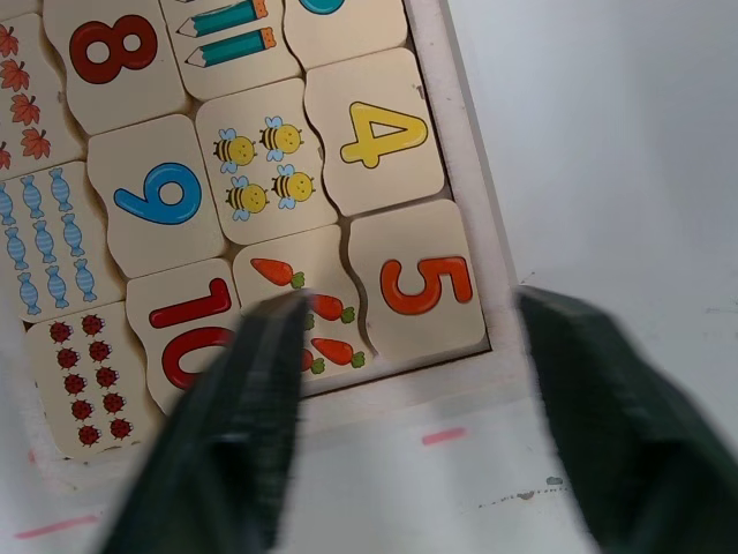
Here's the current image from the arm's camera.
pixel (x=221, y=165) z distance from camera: 11 cm
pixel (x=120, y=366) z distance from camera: 11 cm
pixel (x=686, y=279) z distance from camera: 11 cm
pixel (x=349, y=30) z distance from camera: 10 cm
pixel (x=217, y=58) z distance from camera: 11 cm
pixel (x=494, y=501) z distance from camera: 12 cm
